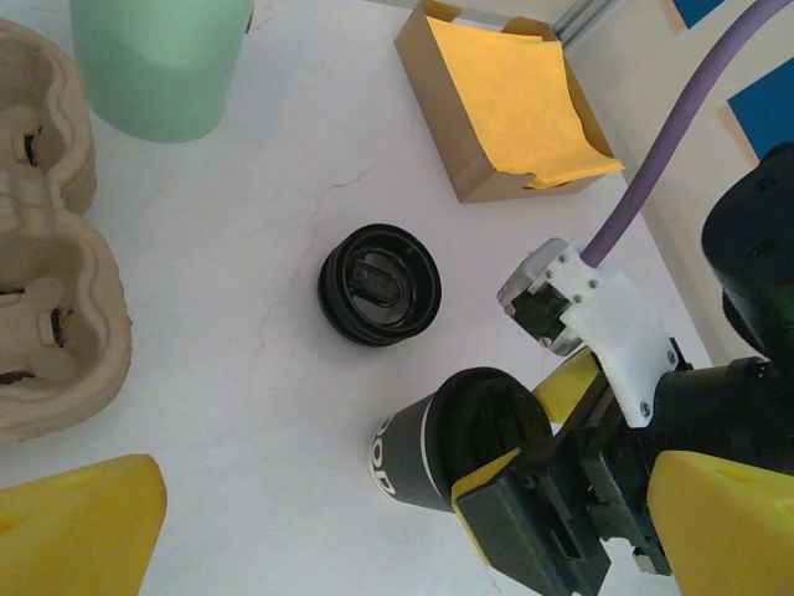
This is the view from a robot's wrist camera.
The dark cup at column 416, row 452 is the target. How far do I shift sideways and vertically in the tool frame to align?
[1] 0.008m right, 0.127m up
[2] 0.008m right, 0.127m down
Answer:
2
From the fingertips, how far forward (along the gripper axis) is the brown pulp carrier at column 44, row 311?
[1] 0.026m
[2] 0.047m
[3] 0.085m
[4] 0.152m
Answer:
4
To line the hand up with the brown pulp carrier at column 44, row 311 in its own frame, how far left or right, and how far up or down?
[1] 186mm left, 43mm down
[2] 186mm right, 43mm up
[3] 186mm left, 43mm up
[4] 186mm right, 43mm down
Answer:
1
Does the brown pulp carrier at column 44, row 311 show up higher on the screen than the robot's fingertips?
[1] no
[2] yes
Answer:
2
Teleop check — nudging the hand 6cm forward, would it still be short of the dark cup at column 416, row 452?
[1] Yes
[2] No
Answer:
1
